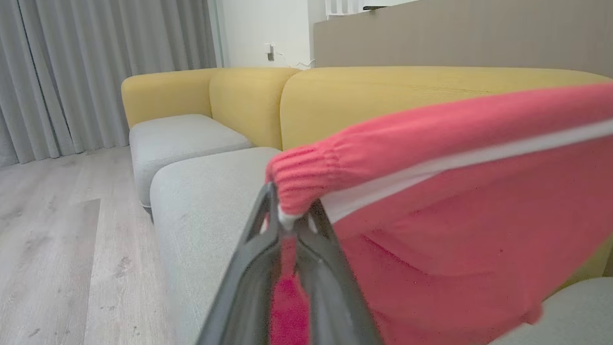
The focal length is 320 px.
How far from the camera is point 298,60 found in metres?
1.796

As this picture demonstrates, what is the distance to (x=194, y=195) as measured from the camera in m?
0.945

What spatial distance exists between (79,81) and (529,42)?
3.176 m

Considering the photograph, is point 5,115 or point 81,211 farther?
point 5,115

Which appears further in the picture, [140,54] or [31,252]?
[140,54]

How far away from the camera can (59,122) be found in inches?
104.42

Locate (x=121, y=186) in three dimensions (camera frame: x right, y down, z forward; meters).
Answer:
(-1.180, 0.091, 1.973)

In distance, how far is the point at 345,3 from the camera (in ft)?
5.367

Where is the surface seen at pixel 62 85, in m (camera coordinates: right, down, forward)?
(-2.110, -0.755, 2.593)

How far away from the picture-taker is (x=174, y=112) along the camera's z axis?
2353 mm

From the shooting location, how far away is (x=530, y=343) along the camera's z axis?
43.8 cm

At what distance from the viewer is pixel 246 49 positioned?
241.6cm

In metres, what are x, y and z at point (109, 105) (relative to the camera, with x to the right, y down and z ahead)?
(-1.813, -0.616, 2.822)

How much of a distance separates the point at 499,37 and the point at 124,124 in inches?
119.49

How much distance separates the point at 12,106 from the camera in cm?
245.1

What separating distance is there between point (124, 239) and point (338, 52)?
4.256ft

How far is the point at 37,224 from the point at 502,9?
213.3 cm

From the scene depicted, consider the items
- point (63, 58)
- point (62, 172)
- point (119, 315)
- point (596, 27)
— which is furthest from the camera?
point (63, 58)

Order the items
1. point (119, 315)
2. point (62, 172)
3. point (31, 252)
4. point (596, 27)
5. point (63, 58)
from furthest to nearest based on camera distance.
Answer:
point (63, 58) > point (62, 172) > point (31, 252) > point (119, 315) > point (596, 27)

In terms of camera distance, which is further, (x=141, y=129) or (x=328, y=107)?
(x=141, y=129)

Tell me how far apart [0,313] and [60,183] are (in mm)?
1345

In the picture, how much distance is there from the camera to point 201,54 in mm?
3122

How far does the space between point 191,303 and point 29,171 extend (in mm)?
2666
